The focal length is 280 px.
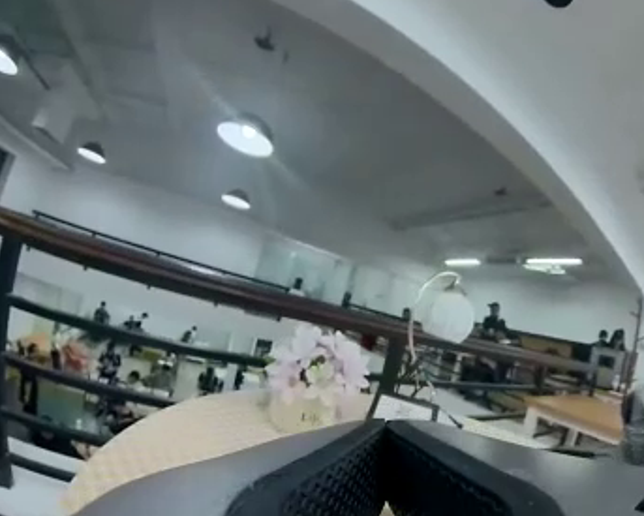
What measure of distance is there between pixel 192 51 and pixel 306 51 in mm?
1262

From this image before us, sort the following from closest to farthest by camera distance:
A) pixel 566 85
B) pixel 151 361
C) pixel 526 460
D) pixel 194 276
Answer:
pixel 526 460
pixel 194 276
pixel 566 85
pixel 151 361

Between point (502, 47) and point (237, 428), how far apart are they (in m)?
2.146

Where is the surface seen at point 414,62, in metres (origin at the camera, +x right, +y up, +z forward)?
(0.389, 0.919, 1.146)

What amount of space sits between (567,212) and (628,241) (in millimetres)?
1418

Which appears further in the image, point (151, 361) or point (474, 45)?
point (151, 361)

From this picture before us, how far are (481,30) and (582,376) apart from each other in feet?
10.513

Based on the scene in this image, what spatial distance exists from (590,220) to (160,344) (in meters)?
2.788

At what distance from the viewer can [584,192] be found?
1571 millimetres

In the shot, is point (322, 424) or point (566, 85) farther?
point (566, 85)

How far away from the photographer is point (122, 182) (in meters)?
4.630

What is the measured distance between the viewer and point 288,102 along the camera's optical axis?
10.254 feet

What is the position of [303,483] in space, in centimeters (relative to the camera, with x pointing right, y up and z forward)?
(-0.7, -5.7, 6.1)

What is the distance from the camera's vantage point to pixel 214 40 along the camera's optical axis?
2.430 m

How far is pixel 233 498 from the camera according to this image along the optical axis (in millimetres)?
55

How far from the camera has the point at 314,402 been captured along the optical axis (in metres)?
0.472

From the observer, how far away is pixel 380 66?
2.318 meters

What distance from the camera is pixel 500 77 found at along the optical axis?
4.104 ft

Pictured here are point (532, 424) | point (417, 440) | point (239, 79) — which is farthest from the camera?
point (239, 79)

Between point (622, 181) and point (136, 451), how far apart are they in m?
4.015

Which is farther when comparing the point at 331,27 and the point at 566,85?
the point at 566,85

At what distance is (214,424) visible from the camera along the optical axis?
422 mm

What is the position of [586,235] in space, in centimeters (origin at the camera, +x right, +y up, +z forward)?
(233.1, 25.4, 187.7)
